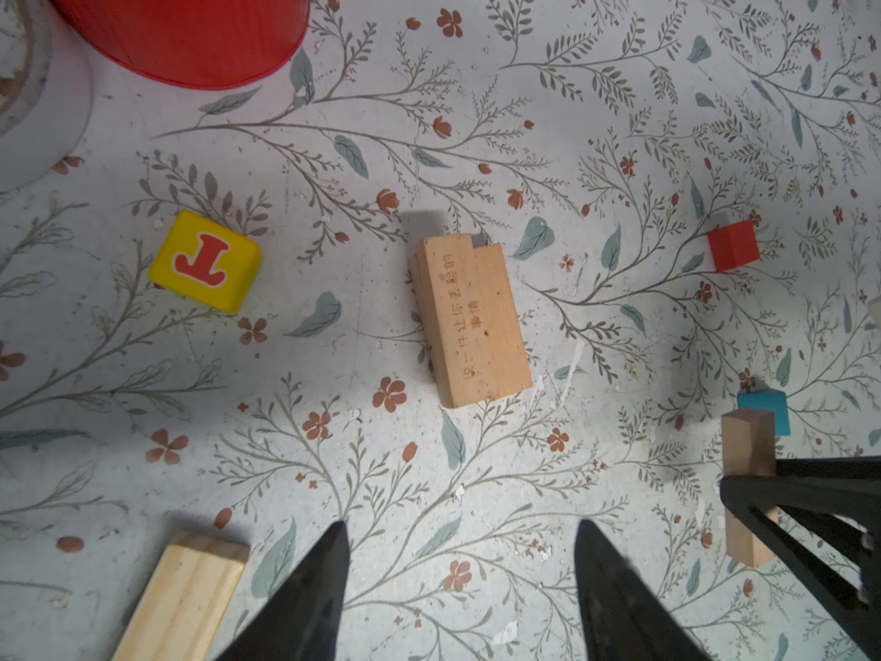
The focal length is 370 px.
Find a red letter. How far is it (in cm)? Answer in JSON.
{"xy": [197, 269], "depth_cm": 14.5}
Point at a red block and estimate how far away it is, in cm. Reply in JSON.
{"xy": [733, 242], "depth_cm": 27.4}
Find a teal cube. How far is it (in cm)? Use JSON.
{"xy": [766, 397], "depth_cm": 27.8}
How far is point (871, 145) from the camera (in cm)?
39.1
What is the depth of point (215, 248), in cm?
14.8
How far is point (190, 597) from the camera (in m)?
0.142
